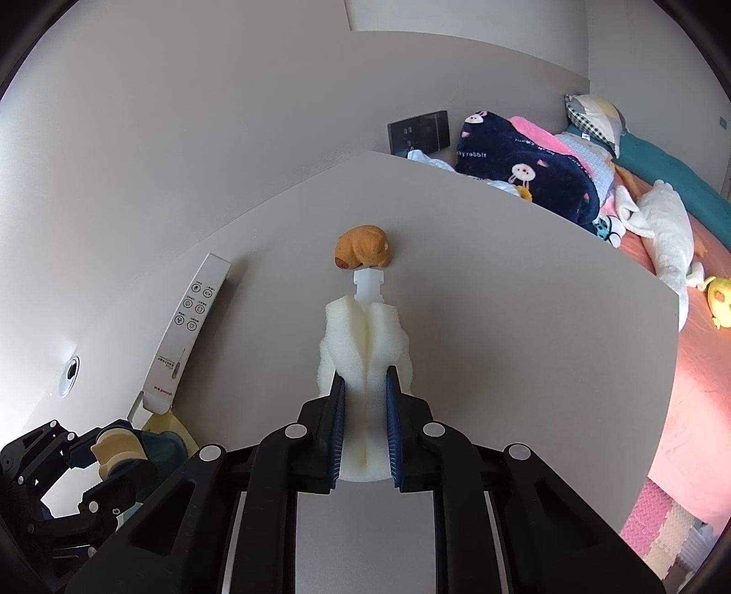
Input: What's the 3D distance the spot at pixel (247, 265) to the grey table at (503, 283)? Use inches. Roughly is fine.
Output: 9 in
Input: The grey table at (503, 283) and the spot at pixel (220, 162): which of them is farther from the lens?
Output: The spot at pixel (220, 162)
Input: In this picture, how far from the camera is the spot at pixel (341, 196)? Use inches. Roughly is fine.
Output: 13 in
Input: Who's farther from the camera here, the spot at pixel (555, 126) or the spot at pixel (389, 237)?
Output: The spot at pixel (555, 126)
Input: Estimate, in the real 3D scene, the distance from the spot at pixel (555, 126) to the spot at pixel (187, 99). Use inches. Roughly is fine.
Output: 59 in
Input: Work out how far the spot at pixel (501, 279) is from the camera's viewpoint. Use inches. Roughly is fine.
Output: 8 in
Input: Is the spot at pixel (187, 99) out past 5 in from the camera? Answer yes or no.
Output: Yes
